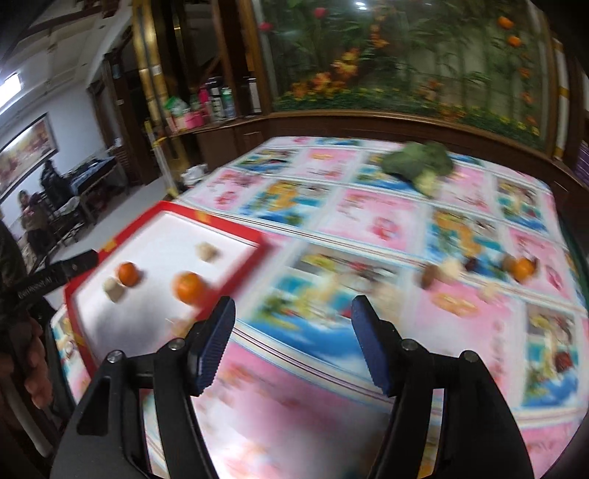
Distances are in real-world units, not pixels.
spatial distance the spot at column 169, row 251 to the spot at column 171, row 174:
2.02 meters
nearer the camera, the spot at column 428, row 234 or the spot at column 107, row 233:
the spot at column 428, row 234
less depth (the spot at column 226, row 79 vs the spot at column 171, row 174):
the spot at column 226, row 79
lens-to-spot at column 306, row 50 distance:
0.95 meters
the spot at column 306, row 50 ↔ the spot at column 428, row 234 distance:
1.30 meters
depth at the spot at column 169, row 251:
0.29 meters
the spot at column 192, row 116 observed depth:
1.49 meters
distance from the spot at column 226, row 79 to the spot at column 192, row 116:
0.45 meters
